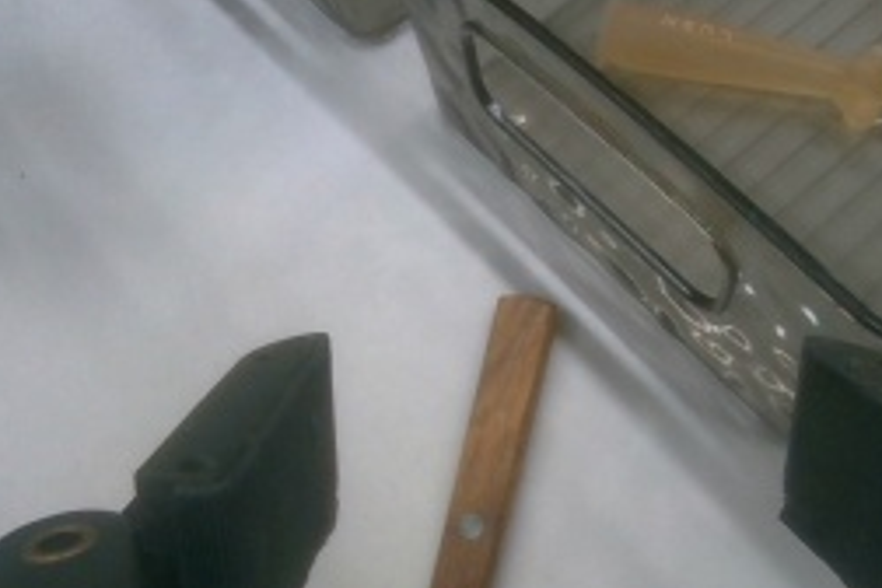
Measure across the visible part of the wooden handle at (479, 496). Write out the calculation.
Physical size ≈ 1.3 cm
Edges: (456, 491), (510, 504)
Size in the image = √((510 − 456)² + (504 − 491)²) = 56 px
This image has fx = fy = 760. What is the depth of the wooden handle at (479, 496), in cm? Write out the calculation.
Distance from the camera = focal length × physical size ÷ size in the image = 760 × 1.3 ÷ 56 = 17.6 cm
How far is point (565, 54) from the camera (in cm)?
14.3
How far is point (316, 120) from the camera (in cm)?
24.2
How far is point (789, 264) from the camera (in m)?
0.124
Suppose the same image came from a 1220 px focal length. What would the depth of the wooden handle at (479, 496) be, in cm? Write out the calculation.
Distance from the camera = focal length × physical size ÷ size in the image = 1220 × 1.3 ÷ 56 = 28.3 cm
